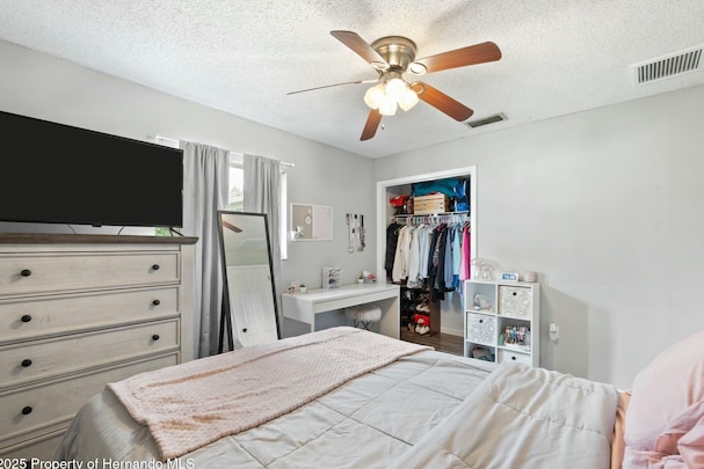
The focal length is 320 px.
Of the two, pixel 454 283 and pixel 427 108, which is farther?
pixel 454 283

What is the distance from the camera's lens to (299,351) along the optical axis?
1663mm

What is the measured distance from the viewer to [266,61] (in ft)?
6.77

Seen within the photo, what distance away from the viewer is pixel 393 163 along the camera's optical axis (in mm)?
4177

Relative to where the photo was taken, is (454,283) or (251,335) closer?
(251,335)

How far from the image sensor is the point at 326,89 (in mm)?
2411

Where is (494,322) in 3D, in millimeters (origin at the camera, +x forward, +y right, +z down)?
(3006, 1355, 838)

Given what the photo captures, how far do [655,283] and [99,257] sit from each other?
12.6 ft

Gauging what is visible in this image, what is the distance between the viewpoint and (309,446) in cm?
93

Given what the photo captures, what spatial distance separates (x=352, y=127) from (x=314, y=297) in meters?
1.71

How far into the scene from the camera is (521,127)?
315cm

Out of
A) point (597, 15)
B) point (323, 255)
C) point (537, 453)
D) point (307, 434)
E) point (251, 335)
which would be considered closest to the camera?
point (537, 453)

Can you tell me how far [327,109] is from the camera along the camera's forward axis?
9.11 ft

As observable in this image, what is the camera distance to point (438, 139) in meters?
3.59

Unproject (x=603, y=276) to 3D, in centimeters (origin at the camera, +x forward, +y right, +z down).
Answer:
(269, 214, 36)

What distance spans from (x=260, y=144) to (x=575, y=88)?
2686 millimetres

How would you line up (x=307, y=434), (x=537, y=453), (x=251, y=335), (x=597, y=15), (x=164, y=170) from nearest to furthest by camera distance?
(x=537, y=453) → (x=307, y=434) → (x=597, y=15) → (x=164, y=170) → (x=251, y=335)

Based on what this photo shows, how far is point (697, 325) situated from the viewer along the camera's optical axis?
2322 millimetres

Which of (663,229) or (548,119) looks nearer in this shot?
(663,229)

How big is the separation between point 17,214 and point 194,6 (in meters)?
1.38

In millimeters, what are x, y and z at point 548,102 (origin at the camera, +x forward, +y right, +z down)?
(2648, 1626, -1095)

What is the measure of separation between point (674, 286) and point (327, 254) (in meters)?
3.05

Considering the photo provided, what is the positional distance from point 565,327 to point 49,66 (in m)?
4.36
